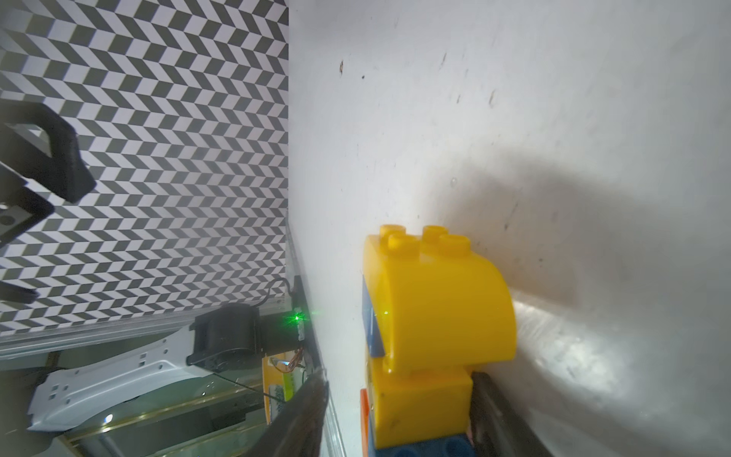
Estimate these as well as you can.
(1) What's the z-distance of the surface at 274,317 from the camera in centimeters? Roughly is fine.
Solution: 42
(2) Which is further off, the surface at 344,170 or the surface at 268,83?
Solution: surface at 268,83
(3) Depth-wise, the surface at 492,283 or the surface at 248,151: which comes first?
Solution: surface at 492,283
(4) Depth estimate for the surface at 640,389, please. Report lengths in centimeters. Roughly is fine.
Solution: 5
